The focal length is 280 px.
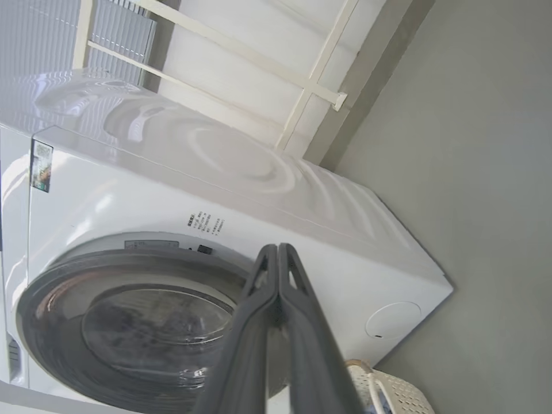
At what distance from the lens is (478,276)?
492mm

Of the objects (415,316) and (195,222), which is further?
(415,316)

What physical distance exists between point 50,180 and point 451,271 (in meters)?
0.651

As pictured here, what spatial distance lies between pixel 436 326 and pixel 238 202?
0.441 metres

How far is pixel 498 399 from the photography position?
1.309ft

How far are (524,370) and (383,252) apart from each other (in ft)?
0.791

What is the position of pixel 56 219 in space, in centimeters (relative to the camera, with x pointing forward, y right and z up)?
(36.4, -29.1, -1.7)

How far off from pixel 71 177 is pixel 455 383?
25.44 inches

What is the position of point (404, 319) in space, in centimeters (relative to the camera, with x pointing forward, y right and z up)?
(52.5, 23.4, -20.7)

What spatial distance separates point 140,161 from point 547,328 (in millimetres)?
584

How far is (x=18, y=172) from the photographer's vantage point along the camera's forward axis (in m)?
0.321

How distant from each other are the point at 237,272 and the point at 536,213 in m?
0.463

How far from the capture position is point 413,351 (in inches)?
21.93

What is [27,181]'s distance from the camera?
0.328 m

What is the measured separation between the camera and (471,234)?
53.0 cm

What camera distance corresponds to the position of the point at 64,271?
344mm

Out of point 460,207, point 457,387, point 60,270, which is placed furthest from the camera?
point 460,207

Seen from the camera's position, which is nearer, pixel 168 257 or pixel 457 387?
pixel 168 257

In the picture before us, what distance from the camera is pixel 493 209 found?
50.8 cm

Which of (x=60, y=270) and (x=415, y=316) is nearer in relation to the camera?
(x=60, y=270)

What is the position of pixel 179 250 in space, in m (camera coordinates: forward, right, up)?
(0.357, -0.123, -0.055)

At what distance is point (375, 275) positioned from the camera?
0.453 m

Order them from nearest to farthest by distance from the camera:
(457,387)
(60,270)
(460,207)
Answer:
(60,270)
(457,387)
(460,207)
